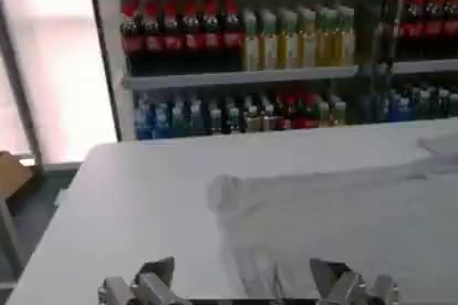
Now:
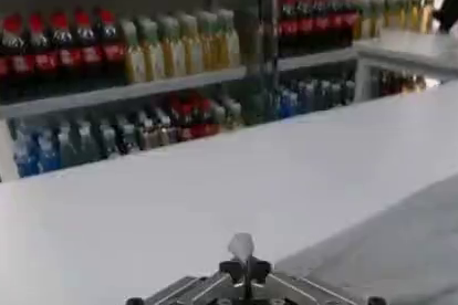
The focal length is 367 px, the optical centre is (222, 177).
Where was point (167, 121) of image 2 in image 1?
[270, 109]
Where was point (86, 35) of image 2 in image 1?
[211, 22]
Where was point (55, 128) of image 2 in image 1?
[171, 102]
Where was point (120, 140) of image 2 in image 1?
[224, 121]
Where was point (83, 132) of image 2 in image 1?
[194, 109]
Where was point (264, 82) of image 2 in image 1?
[375, 83]
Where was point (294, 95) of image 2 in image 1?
[406, 100]
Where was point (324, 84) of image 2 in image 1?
[442, 93]
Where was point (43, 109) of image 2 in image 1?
[165, 85]
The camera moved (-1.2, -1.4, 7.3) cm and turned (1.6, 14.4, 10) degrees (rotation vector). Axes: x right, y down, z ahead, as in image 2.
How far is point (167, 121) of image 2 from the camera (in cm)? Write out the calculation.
Same point in image 1: (270, 109)
Lens distortion: small
Without the rotation = (270, 109) rotated by (-1.6, -14.4, -10) degrees = (166, 120)
Shift in x = 166 - 167 = -1 px, too small to triangulate
Depth ≈ 137.4 cm
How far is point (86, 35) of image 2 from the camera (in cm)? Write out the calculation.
Same point in image 1: (211, 22)
Lens distortion: small
Without the rotation = (211, 22) rotated by (-1.6, -14.4, -10) degrees = (90, 39)
Shift in x = 90 - 86 = 4 px, too small to triangulate
Depth ≈ 118.9 cm
